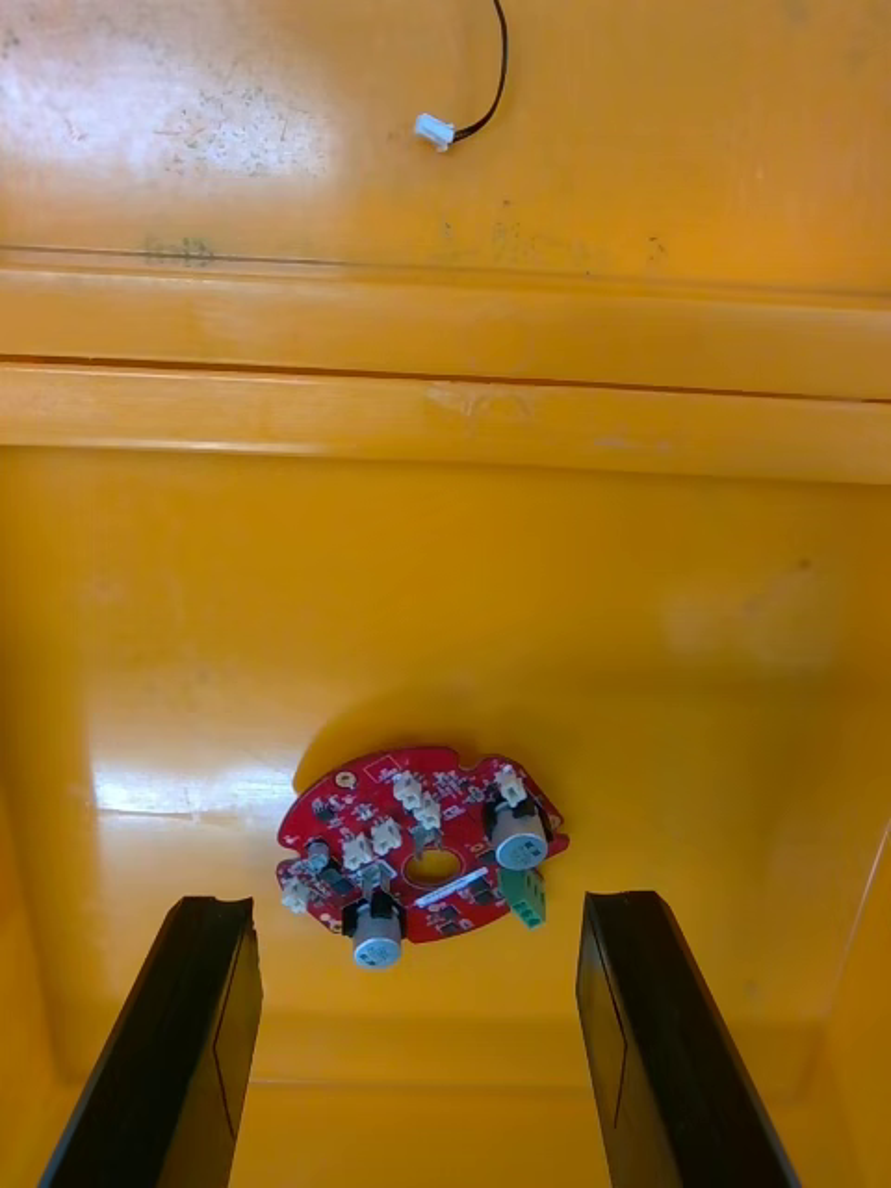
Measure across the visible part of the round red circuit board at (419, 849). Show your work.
Actual size: about 9.3 cm
Endpoints: (281, 889), (556, 811)
Size in the image = sqrt((556 - 281)^2 + (889 - 811)^2) = 286 px
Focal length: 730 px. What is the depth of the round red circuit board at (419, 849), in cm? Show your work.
Depth = focal length * actual size / size in the image = 730 * 9.3 / 286 = 23.7 cm
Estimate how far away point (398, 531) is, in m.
0.208
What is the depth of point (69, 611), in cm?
21.8
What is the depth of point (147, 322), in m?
0.127
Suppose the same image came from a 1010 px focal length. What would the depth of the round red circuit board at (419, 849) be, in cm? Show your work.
Depth = focal length * actual size / size in the image = 1010 * 9.3 / 286 = 32.8 cm
